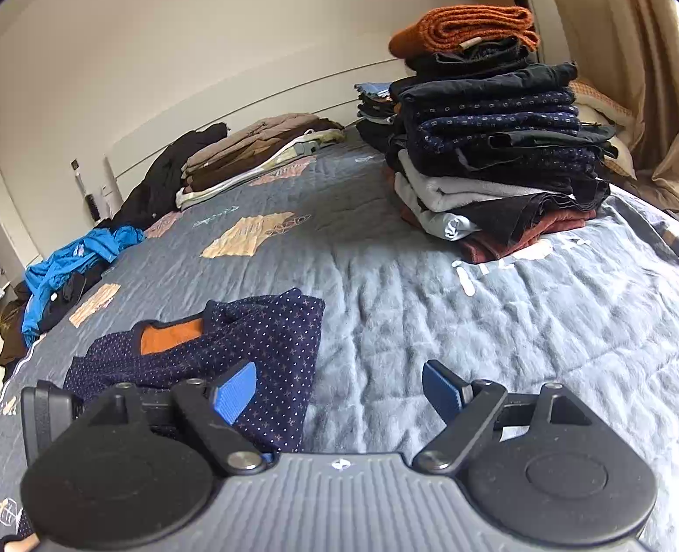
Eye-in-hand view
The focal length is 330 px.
From the camera's point of view, which is nearer: pixel x=91, y=111 or pixel x=495, y=136? Use a full sentence. -> Of pixel x=91, y=111 and pixel x=495, y=136, the camera is closer to pixel x=495, y=136.
What distance is pixel x=176, y=53 from the camera at, in millimetres? Tell me briefly. -> The z-distance from the camera to pixel x=176, y=53 is 1255 millimetres.
is pixel x=388, y=337 more distant from the lens than pixel x=85, y=125 -> no
What depth would a depth sensor at the camera report for pixel x=412, y=274, in millimetres? Tell me briefly. -> The camera is separated from pixel x=412, y=274 by 367 millimetres.
Let me know the depth of pixel x=275, y=273. (in millimetres) Tell me briefly. -> The picture puts pixel x=275, y=273 at a depth of 492 millimetres.
